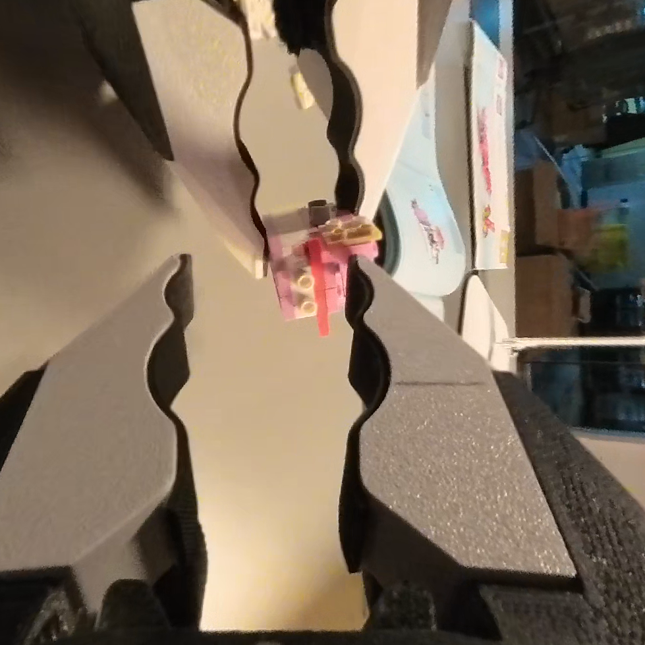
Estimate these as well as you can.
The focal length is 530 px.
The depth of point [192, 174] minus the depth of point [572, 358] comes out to -421 cm.
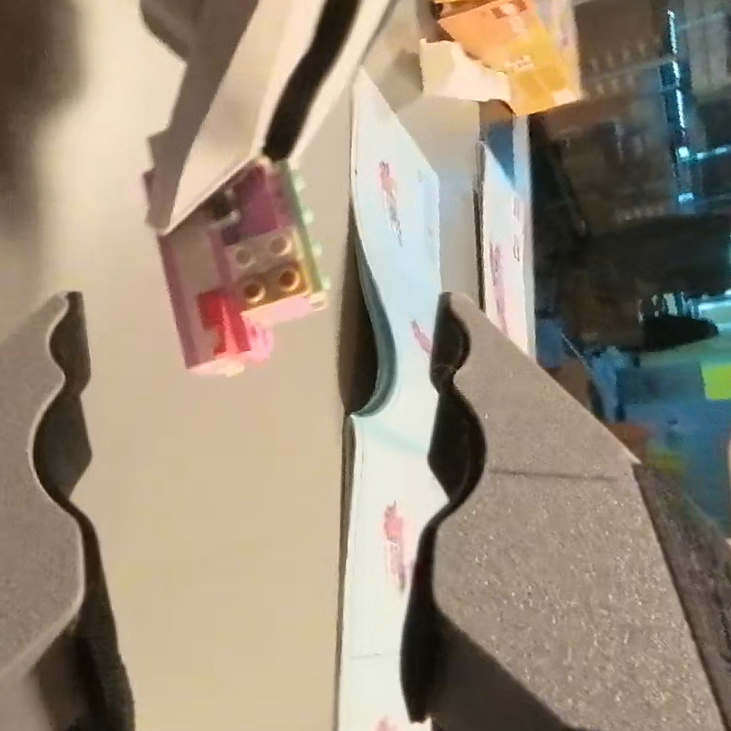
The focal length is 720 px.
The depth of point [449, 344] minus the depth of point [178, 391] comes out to -9 cm.
